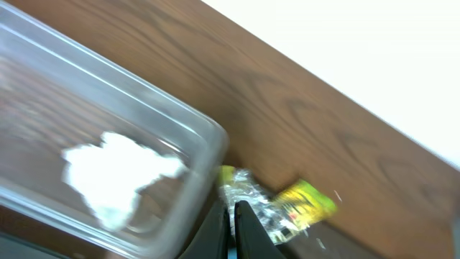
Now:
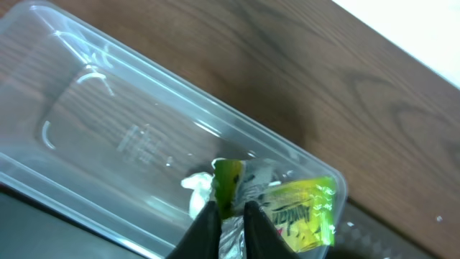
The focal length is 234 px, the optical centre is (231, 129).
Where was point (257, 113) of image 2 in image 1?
hidden
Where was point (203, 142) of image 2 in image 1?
[101, 123]
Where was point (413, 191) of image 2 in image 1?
[313, 172]
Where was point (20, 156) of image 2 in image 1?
out of view
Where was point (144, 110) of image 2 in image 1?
[36, 90]
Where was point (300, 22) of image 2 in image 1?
[204, 32]
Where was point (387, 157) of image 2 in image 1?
[287, 143]
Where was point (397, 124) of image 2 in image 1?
[293, 115]
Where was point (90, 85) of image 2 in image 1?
out of view
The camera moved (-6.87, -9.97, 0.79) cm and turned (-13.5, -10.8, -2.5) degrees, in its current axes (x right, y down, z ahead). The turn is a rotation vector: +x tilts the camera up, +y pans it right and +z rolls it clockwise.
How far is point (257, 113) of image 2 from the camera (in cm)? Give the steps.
Same point in image 1: hidden, so can't triangulate
Estimated depth ≈ 31.3 cm
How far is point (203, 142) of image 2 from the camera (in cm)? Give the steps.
Same point in image 1: (101, 123)
Lens distortion: small
Corrected for the turn = (101, 123) rotated by (13.5, 10.8, 2.5) degrees = (152, 65)
Disparity in y = 65 − 142 = -77 px
Pixels from centre = 65 − 129 = -64 px
Depth = (focal length × move down − pixels from centre × move ahead) / disparity = (234 × (-9.97) − (-64) × 0.79) / (-77) = (-2332.98 − (-50.56)) / (-77) = -2282.42 / (-77) = 29.6 cm
